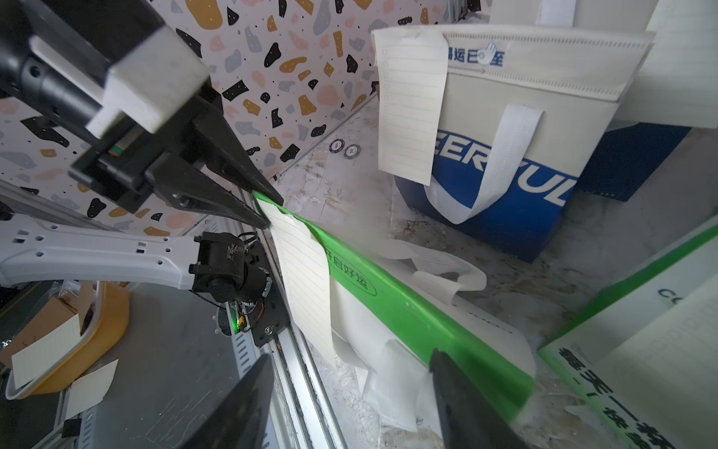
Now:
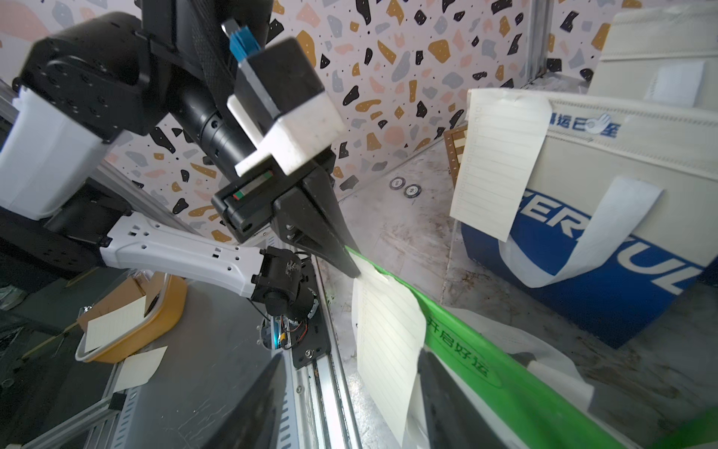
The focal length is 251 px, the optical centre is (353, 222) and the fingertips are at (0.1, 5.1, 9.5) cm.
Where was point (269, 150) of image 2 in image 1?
[117, 107]
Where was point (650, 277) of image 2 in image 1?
[543, 195]
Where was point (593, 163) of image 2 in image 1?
[488, 94]
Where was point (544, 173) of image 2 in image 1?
[452, 112]
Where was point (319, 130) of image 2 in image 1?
[171, 77]
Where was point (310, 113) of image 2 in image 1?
[153, 57]
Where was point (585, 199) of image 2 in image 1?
[487, 131]
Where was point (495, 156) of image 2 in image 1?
[407, 101]
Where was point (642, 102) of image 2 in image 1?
[521, 26]
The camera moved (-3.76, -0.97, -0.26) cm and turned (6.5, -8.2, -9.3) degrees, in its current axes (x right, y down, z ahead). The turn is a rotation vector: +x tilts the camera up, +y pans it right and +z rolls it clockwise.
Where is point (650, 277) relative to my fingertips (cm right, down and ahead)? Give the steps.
Same point in image 1: (543, 195)
Lens distortion: small
With the camera's turn undone = (543, 195) rotated by (-6.5, 8.2, 9.3) degrees = (607, 260)
Parallax in x = 607 - 650 = -43 px
Pixels from centre = 607 - 353 = 254 px
Depth = (focal length * move right - pixels from centre * move ahead) / parallax = (251 * (-3.76) - 254 * (-0.26)) / (-43) = (-943.76 - (-66.04)) / (-43) = -877.72 / (-43) = 20.4 cm
Right of the camera ≈ 24.1 cm
Down from the camera ≈ 4.2 cm
Offset = (right, down, depth) - fingertips = (24.1, 4.2, 20.4) - (0.1, 5.1, 9.5) = (24.0, -0.9, 10.9) cm
Between the fingers? no
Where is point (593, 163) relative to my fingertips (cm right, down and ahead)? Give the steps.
Same point in image 1: (488, 94)
Lens distortion: small
With the camera's turn undone = (488, 94) rotated by (-6.5, 8.2, 9.3) degrees = (549, 145)
Parallax in x = 549 - 593 = -44 px
Pixels from centre = 549 - 353 = 196 px
Depth = (focal length * move right - pixels from centre * move ahead) / parallax = (251 * (-3.76) - 196 * (-0.26)) / (-44) = (-943.76 - (-50.96)) / (-44) = -892.8 / (-44) = 20.3 cm
Right of the camera ≈ 19.4 cm
Down from the camera ≈ -4.5 cm
Offset = (right, down, depth) - fingertips = (19.4, -4.5, 20.3) - (0.1, 5.1, 9.5) = (19.3, -9.6, 10.8) cm
Between the fingers? no
